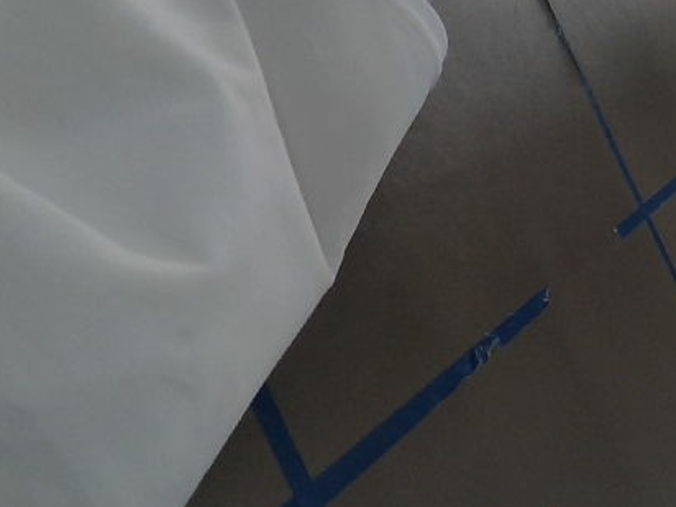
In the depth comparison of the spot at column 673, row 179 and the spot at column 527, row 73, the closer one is the spot at column 527, row 73.
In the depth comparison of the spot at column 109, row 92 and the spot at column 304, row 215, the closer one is the spot at column 109, row 92.
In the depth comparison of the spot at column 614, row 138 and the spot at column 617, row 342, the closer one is the spot at column 617, row 342.
